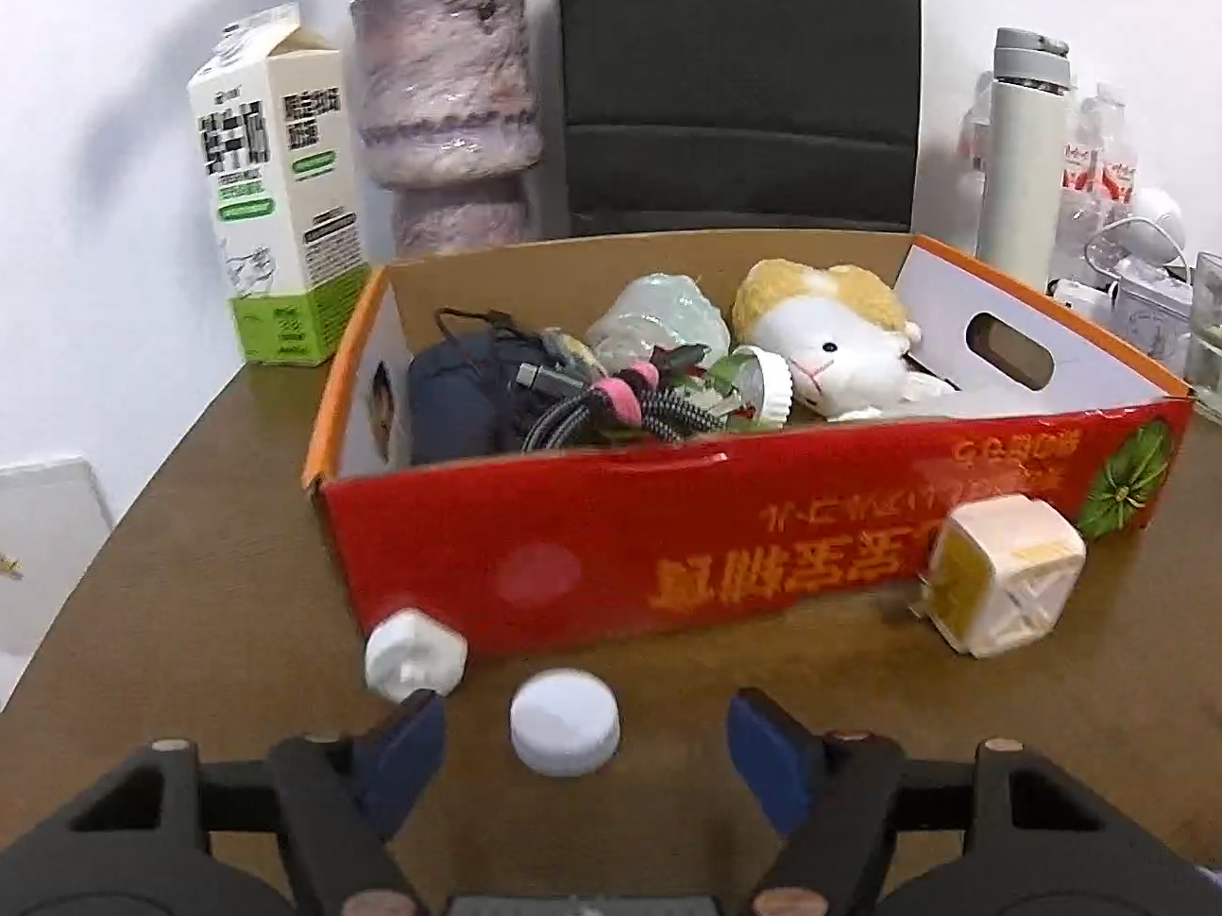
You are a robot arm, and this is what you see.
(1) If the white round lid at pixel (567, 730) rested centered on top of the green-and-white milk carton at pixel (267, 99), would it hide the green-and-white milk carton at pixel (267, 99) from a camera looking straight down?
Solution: no
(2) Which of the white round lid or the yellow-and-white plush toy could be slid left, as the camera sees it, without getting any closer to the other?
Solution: the white round lid
